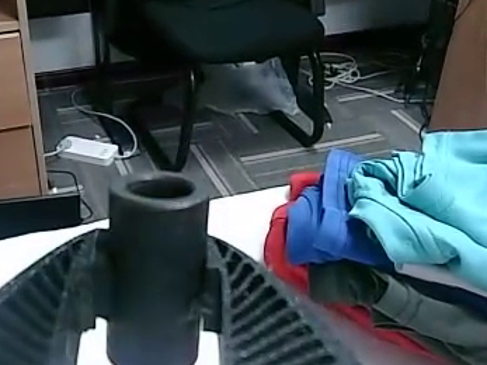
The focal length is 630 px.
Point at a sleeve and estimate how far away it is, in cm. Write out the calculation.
Pixel: (156, 228)
Edges: (111, 273), (205, 276)
Apparent size = sqrt((205 - 111)**2 + (276 - 273)**2) = 94 px
Physical size ~ 1.9 cm
Depth = focal length * physical size / apparent size = 630 * 1.9 / 94 = 12.7 cm
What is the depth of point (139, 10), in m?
1.87
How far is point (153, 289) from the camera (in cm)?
12.2
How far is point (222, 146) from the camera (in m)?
1.97
